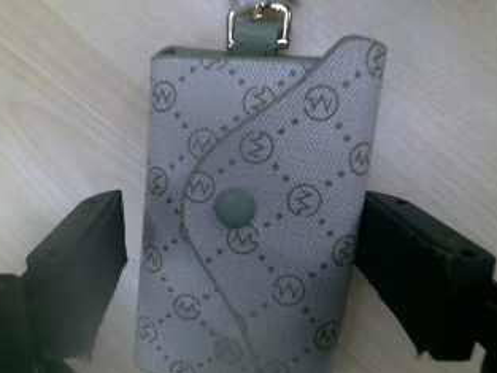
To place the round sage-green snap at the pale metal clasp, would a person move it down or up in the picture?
up
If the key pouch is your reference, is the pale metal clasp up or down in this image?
up
